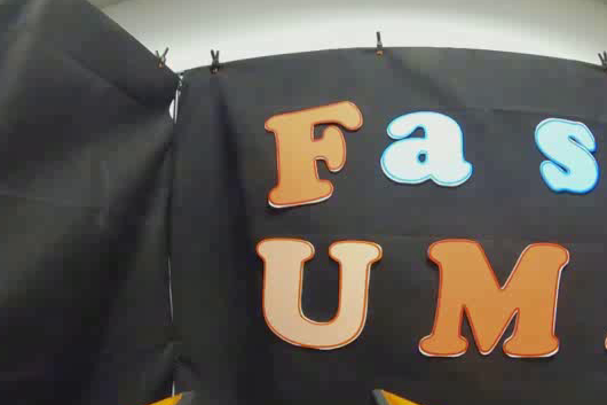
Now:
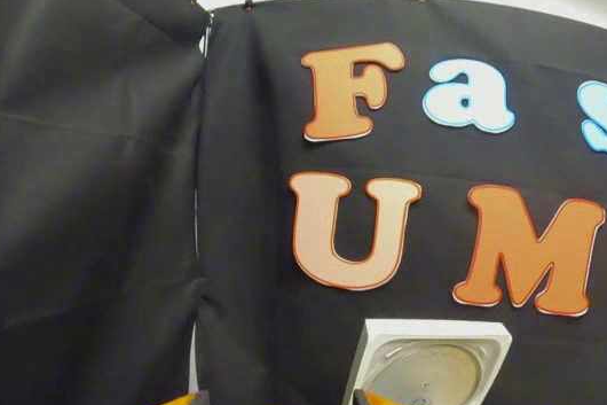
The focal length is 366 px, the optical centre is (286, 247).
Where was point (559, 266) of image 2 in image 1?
[525, 311]
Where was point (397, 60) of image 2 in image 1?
[356, 119]
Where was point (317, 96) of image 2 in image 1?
[280, 162]
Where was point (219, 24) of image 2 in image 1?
[187, 87]
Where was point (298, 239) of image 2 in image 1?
[267, 303]
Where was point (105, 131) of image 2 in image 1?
[78, 201]
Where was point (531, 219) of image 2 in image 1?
[493, 269]
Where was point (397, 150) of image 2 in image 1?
[358, 212]
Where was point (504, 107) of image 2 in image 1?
[461, 158]
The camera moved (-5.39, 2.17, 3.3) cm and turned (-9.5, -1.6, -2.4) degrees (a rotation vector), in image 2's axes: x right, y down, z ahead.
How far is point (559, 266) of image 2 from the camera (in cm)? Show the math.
Match in image 1: (525, 311)
Lens distortion: too large to triangulate
Depth by eye: about 63.9 cm
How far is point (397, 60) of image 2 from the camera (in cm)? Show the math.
Match in image 1: (356, 119)
Lens distortion: too large to triangulate
Depth by eye: about 74.3 cm
